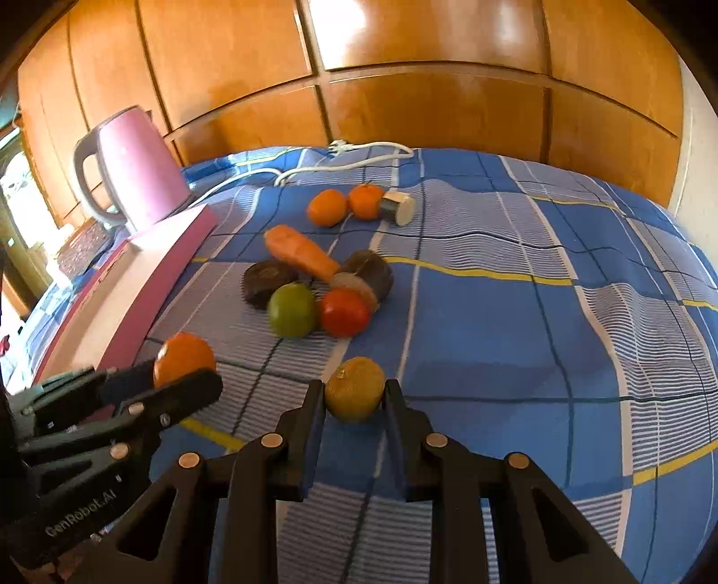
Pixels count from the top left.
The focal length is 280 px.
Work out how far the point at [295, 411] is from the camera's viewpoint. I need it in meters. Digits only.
0.093
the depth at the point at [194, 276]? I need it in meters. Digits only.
0.243
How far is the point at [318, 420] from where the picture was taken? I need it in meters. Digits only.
0.096
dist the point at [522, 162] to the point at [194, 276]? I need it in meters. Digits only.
0.474
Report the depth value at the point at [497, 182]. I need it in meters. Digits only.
0.287
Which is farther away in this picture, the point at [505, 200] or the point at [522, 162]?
point at [522, 162]
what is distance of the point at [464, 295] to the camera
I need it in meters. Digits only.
0.175
